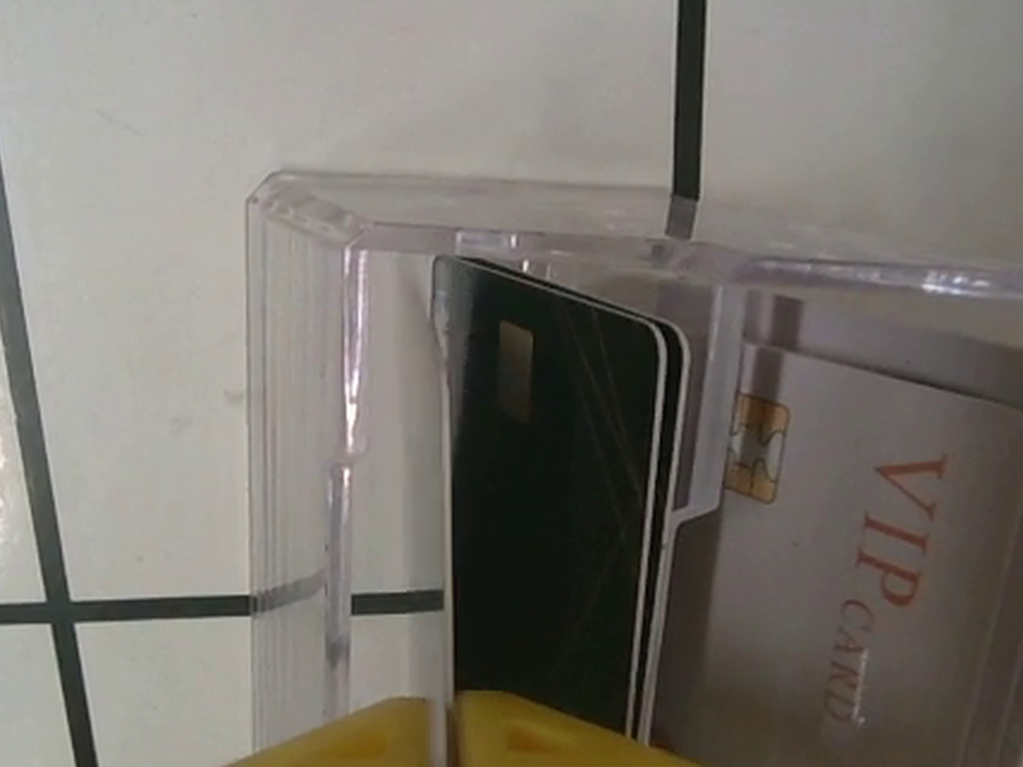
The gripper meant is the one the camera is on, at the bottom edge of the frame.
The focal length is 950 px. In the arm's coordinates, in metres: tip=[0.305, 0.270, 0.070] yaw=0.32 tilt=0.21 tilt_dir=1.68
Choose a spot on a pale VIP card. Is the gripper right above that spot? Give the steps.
Pale VIP card: pixel (868, 522)
Where the gripper would land: (424, 524)
Error right in the picture ≈ 0.043 m
Error up in the picture ≈ 0.021 m
Picture right, in the arm's axes = (cos(yaw), sin(yaw)) = (cos(0.32), sin(0.32)) = (0.949, 0.315)
Picture up, in the arm's axes = (-sin(yaw), cos(yaw)) = (-0.315, 0.949)
Move = error right × picture right + error up × picture up = 0.043 × (0.949, 0.315) + 0.021 × (-0.315, 0.949) = (0.034, 0.033) m
Target = tip + move = (0.305, 0.270) + (0.034, 0.033) = (0.339, 0.303) m
Length of the move = √(0.034² + 0.033²) = 0.047 m
Lined up (within 0.02 m)? 0.047 ≥ 0.02, so no
